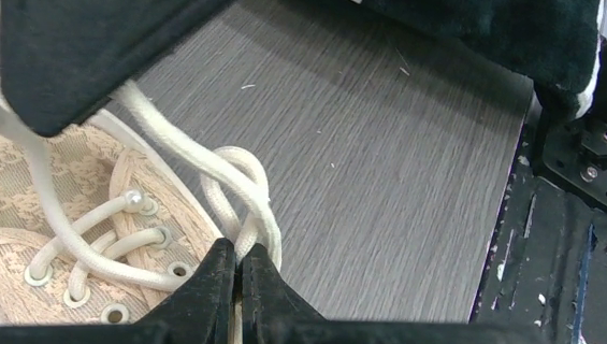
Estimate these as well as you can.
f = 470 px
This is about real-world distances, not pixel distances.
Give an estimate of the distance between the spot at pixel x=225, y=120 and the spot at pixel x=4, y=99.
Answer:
That's roughly 7.5 inches.
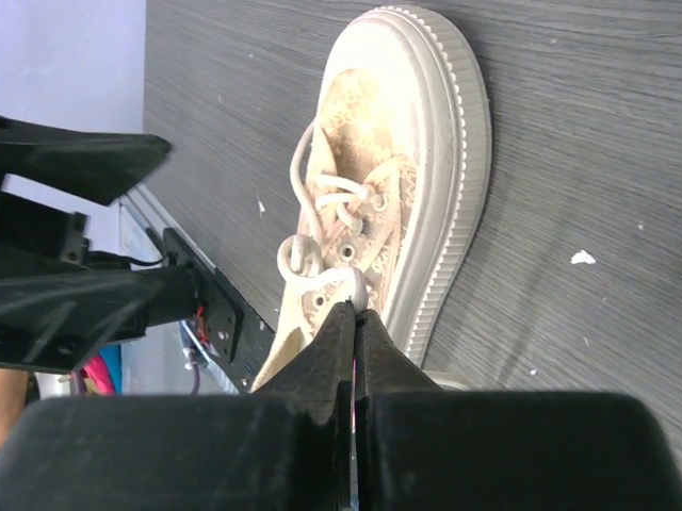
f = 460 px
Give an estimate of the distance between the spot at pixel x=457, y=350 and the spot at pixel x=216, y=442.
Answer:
That's roughly 9.5 inches.
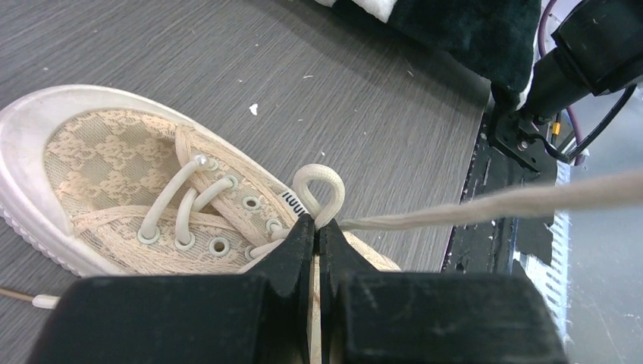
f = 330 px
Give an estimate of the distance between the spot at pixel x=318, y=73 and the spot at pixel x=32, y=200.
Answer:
That's roughly 8.8 inches.
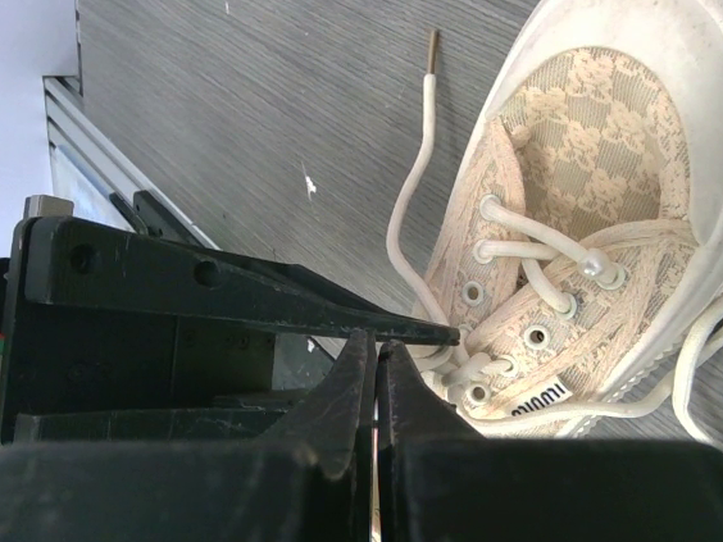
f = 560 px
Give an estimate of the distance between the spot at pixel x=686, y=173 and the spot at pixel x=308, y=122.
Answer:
That's roughly 8.6 inches.
